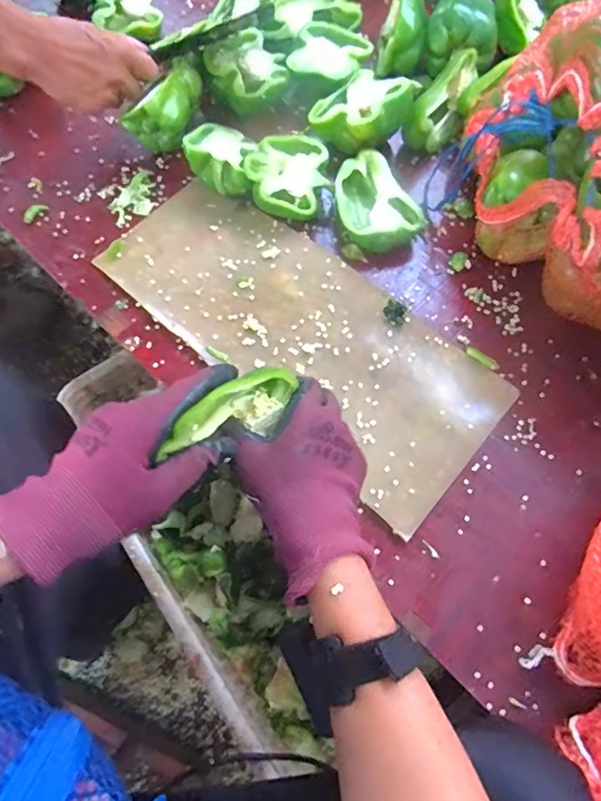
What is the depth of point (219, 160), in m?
0.546
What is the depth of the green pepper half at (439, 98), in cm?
59.6
